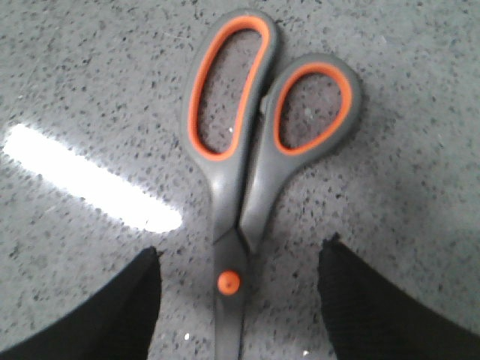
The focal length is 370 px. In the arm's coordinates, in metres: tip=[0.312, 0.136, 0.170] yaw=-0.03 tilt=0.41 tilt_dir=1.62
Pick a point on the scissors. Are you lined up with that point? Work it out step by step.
Scissors: at (244, 196)
Where the gripper would land: (247, 248)
Error right in the picture: about -0.001 m
Error up in the picture: about 0.023 m
Picture right, in the arm's axes = (cos(yaw), sin(yaw)) = (cos(-0.03), sin(-0.03)) = (1.000, -0.030)
Picture up, in the arm's axes = (-sin(yaw), cos(yaw)) = (0.030, 1.000)
Move = error right * picture right + error up * picture up = -0.001 * (1.000, -0.030) + 0.023 * (0.030, 1.000) = (0.000, 0.023) m
New position = tip + move = (0.312, 0.136) + (0.000, 0.023) = (0.312, 0.159) m
Length of the move = sqrt(0.000^2 + 0.023^2) = 0.023 m
Lined up (within 0.02 m)? 0.023 >= 0.02, so no
